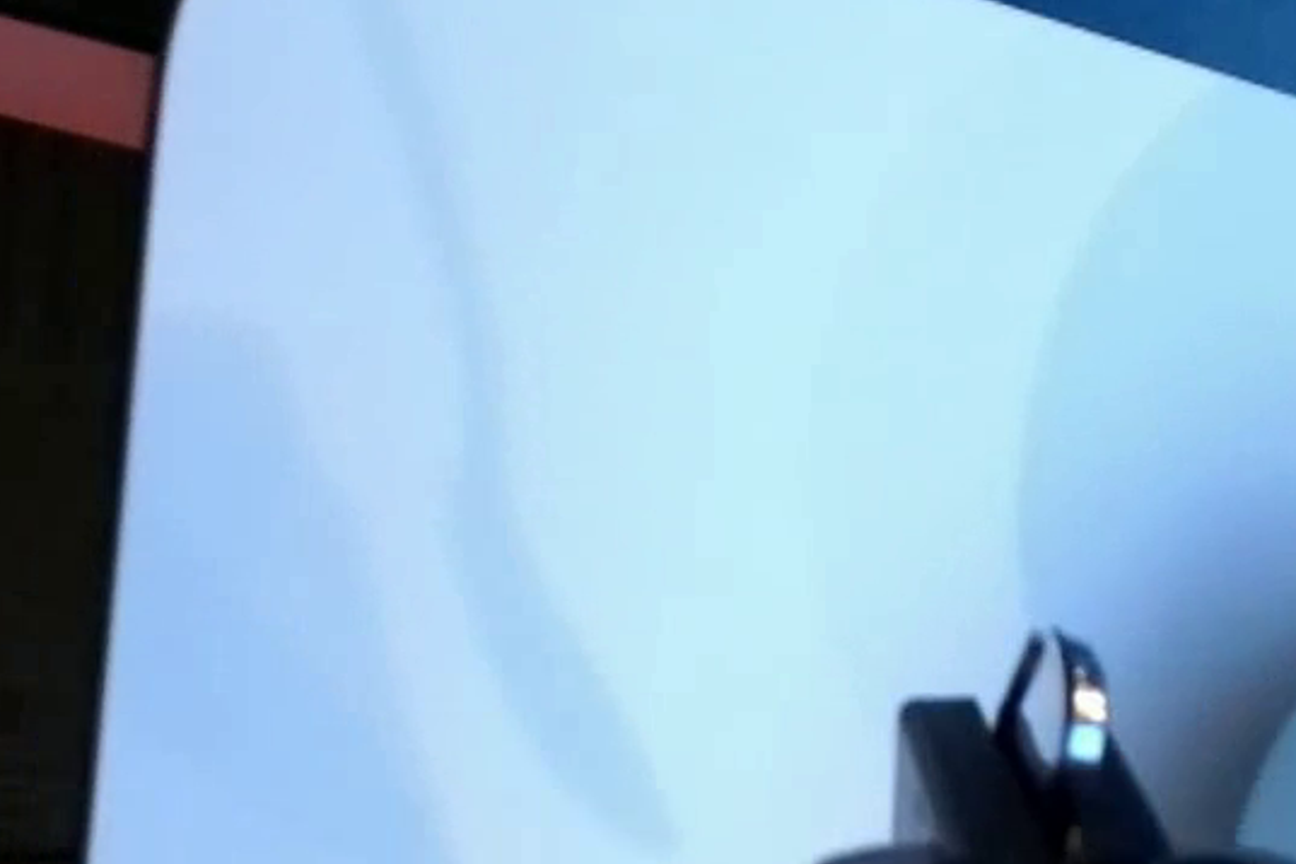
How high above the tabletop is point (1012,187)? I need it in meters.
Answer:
about 0.000 m
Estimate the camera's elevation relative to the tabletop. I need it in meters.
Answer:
about 0.251 m
